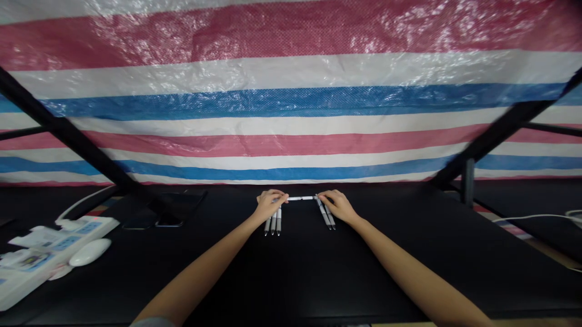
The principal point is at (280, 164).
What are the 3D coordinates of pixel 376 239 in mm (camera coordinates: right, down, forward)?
(199, 207, 296)

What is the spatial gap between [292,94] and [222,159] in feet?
0.880

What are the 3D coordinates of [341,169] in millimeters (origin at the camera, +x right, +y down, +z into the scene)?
(185, 23, 430)

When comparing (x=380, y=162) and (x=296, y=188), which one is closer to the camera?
(x=380, y=162)

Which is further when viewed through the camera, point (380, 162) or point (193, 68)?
point (380, 162)

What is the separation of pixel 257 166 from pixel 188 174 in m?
0.247

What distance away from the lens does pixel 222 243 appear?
0.290 metres

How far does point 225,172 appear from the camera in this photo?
432mm

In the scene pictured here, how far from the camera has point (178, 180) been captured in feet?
1.645

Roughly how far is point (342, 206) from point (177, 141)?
473mm

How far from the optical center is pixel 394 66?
24.2 centimetres

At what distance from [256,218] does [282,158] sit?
0.211 metres

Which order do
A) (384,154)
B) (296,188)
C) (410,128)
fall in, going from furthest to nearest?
(296,188) → (384,154) → (410,128)

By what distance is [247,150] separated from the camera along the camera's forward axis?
37.7cm

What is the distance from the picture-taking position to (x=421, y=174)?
51.3 centimetres

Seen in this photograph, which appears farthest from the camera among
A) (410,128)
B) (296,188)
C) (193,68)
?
(296,188)

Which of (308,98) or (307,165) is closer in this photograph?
(308,98)

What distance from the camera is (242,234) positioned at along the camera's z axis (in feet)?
1.034

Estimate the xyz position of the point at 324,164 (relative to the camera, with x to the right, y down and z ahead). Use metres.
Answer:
(0.127, 0.001, 0.405)

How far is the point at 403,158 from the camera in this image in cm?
42.7

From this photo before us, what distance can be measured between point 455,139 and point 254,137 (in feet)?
1.837

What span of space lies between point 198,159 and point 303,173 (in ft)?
0.989

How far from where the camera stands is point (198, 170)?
43.8cm
